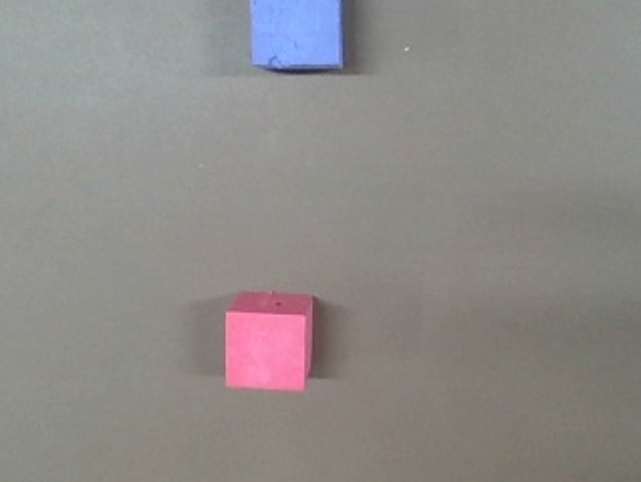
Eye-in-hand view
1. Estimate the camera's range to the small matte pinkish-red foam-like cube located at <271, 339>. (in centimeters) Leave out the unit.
58.2
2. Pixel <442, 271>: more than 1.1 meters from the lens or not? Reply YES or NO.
NO
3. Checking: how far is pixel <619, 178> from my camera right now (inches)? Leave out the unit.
23.6
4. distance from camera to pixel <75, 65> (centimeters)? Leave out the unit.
61.4
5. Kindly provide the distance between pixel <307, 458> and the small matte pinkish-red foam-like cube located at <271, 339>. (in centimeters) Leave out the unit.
13.6
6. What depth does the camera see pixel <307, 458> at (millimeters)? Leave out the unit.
657
